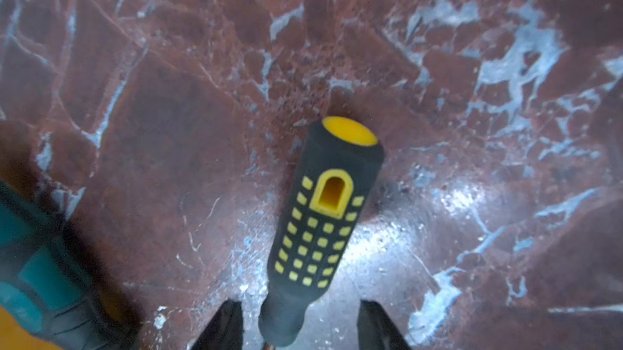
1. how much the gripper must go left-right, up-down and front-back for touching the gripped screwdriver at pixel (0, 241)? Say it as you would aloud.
left: five inches, up: zero inches, forward: one inch
